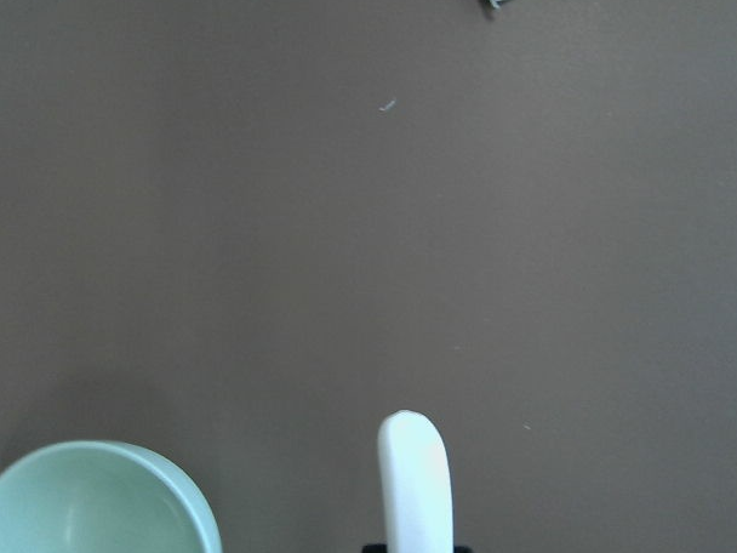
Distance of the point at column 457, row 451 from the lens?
Approximately 0.312 meters
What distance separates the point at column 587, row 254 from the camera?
Approximately 0.311 meters
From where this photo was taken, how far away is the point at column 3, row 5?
Approximately 0.363 meters
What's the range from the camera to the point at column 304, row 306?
Approximately 0.327 meters
